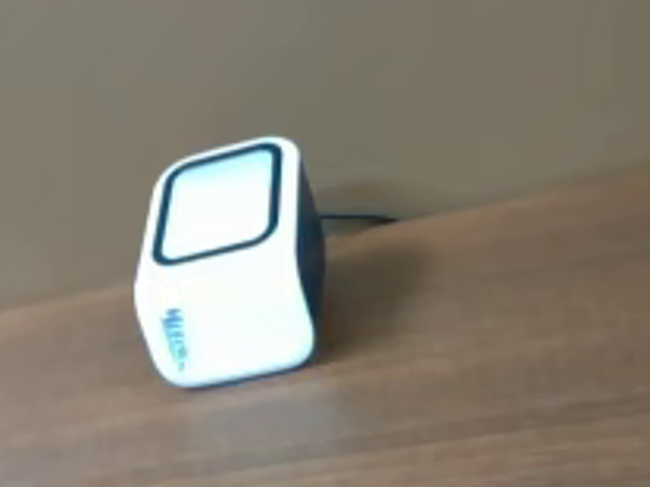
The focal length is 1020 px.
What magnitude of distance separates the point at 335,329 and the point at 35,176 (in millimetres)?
248

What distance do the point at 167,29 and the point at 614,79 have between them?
10.35 inches

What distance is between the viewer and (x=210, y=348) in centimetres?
51.8

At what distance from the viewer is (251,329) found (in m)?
0.510

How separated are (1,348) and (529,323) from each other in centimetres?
35.5

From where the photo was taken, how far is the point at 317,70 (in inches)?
23.79

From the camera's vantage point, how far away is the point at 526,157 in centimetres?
61.0

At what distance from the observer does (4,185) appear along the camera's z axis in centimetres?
67.4

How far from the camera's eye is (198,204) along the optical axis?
0.552 metres

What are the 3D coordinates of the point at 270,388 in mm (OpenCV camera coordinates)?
(-28, 73, 508)

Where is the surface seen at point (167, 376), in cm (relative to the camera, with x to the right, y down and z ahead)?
(-8.3, 6.9, 53.0)

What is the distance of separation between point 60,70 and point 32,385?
0.636 ft

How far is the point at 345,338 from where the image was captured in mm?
531

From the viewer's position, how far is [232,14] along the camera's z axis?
59.5 cm

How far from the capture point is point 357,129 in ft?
2.026

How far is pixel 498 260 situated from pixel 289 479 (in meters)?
0.187

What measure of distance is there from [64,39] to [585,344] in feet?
1.190

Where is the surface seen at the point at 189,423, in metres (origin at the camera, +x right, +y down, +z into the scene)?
(-0.068, 0.090, 0.506)
